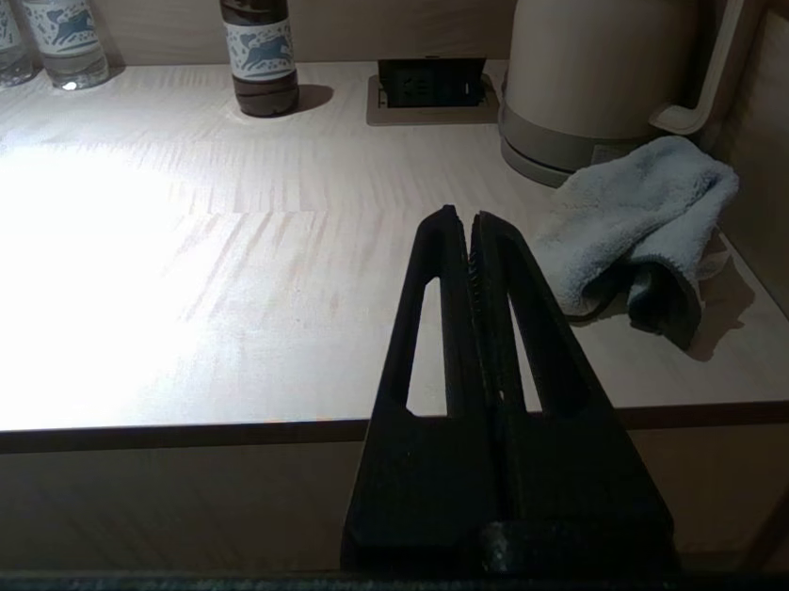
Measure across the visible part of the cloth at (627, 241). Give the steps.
True span: about 11.7 cm
Endpoints: (610, 301), (658, 138)
Apparent span = sqrt((658 - 610)^2 + (301 - 138)^2) = 170 px
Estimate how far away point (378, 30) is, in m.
0.712
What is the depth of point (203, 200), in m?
0.492
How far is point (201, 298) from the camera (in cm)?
40.1
